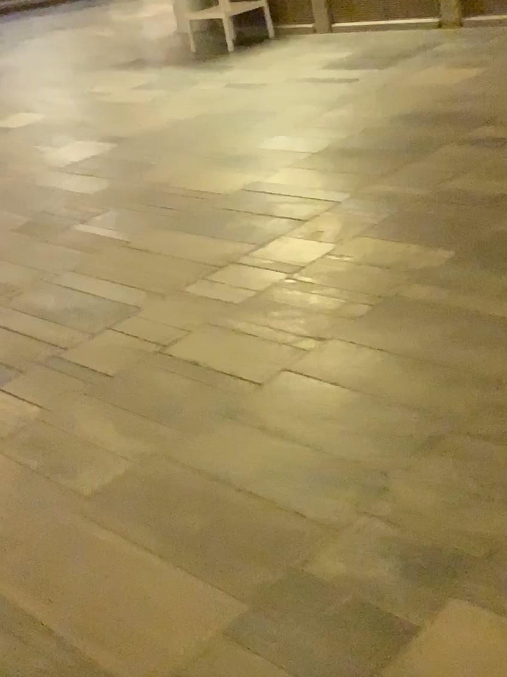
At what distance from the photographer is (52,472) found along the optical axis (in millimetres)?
2336

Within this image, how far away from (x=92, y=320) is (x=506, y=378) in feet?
4.76

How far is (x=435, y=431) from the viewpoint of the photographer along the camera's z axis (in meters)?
2.15

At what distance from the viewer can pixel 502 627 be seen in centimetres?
157

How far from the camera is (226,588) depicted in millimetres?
1821

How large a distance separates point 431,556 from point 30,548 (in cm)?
87

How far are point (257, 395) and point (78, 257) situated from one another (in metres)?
1.53

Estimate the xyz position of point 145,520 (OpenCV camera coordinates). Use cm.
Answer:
(-23, 40, 207)

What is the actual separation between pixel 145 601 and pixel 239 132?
3.53 metres

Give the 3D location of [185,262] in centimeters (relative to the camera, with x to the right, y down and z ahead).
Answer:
(-24, -28, 347)

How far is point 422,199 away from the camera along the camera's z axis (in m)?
3.58

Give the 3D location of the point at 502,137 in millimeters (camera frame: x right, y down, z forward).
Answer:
(1085, -877, 4082)

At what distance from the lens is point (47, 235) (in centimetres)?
409

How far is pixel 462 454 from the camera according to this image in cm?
205

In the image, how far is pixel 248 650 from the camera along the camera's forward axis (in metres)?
1.65

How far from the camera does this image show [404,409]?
2.26m
